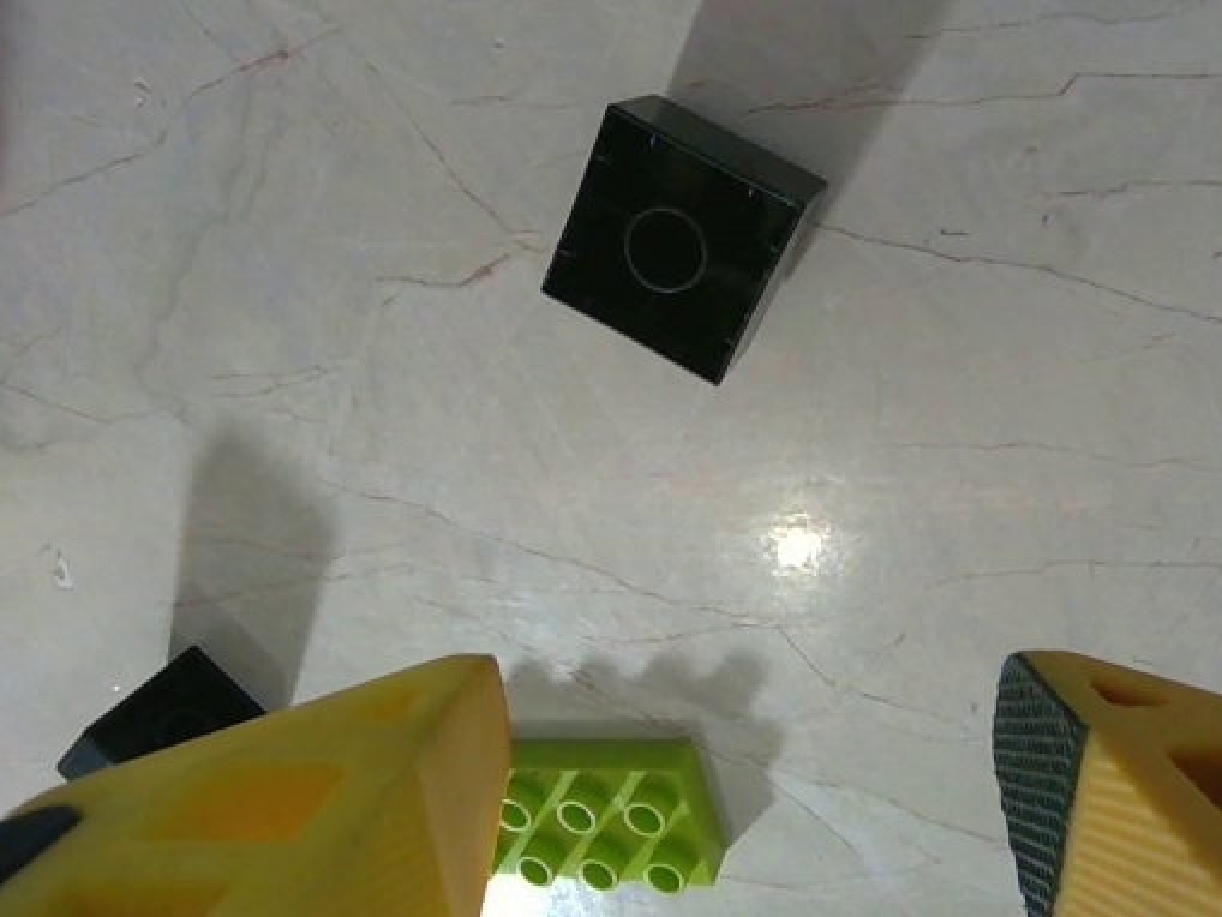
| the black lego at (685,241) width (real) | 1.3 inches |
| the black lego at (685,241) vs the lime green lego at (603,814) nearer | the black lego |
